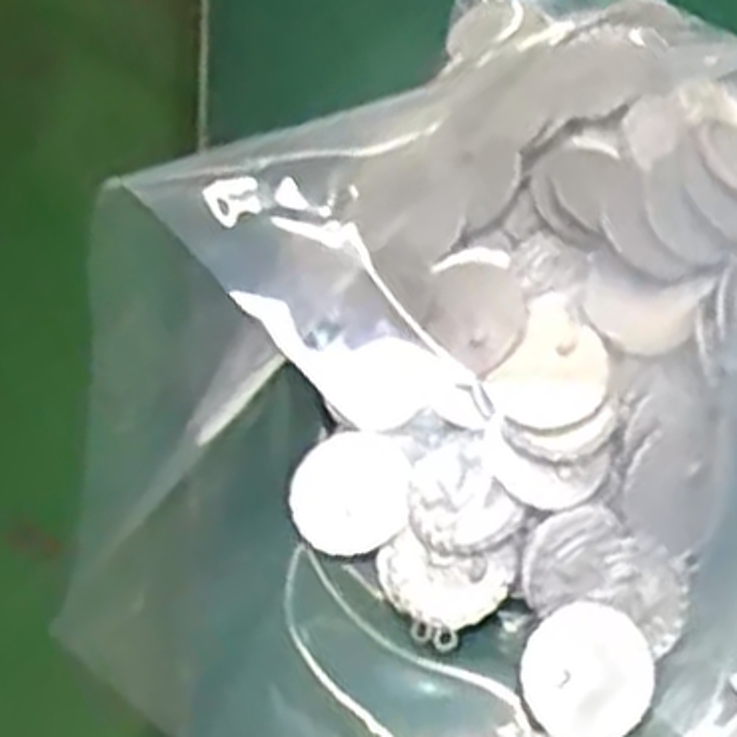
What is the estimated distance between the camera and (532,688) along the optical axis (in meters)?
0.390

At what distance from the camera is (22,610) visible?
1.054 meters

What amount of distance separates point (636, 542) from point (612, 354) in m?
0.058

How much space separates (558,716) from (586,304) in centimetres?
11.9

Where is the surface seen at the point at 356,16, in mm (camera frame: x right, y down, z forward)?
(-6, -168, 641)

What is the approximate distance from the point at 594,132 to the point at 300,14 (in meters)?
0.246

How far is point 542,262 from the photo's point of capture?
415 mm

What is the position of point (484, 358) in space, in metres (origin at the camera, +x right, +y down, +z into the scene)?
(0.035, -0.003, 0.408)

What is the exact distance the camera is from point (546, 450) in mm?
401

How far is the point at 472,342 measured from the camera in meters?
0.409

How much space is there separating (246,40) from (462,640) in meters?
0.345

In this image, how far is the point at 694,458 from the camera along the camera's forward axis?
0.397 metres

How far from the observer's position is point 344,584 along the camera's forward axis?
42.0 cm

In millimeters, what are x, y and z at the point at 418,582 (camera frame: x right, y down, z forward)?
(16, 62, 411)

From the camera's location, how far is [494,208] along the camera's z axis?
0.428 metres

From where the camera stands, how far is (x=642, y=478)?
1.314 ft
